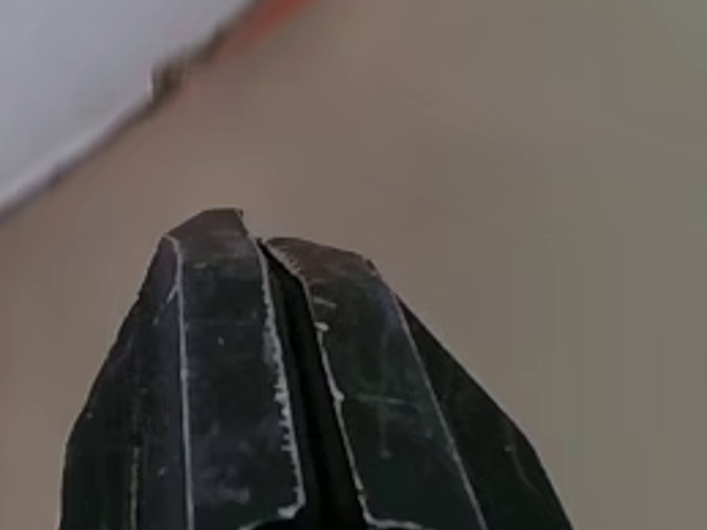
What's the distance from my viewpoint to pixel (x=107, y=413)?
1. 15.1 centimetres
2. 31.2 centimetres
3. 7.3 centimetres
4. 3.6 centimetres
3
Pixel (x=424, y=356) is how far from pixel (x=405, y=427)? In cm, please.
0.8 centimetres
is the camera less than 3 centimetres away from pixel (x=424, y=356)
1. Yes
2. No
2
What distance separates pixel (x=257, y=495) from the camera?
1. 10.5 centimetres
2. 6.2 centimetres
3. 3.7 centimetres
2
